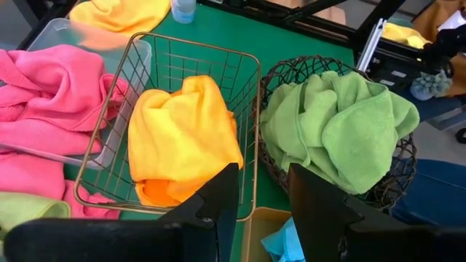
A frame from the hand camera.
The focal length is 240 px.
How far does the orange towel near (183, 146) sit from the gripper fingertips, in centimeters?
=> I'd put it at 23.8 centimeters.
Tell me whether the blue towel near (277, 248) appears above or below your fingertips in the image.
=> In the image, the blue towel near (277, 248) is below the fingertips.
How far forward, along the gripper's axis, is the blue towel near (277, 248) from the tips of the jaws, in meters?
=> 0.179 meters.
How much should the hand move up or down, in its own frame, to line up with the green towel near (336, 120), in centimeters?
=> It's 4.5 centimeters down.
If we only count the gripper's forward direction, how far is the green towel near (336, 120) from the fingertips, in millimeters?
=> The green towel near (336, 120): 237 millimeters.
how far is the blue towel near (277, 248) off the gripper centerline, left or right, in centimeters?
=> Approximately 5.4 centimeters right.
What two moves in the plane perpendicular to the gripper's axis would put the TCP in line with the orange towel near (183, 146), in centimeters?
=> Shift 8.3 centimeters left and 7.6 centimeters down.
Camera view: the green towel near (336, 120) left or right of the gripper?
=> Should be right.
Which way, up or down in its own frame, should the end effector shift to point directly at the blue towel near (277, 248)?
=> Shift down.
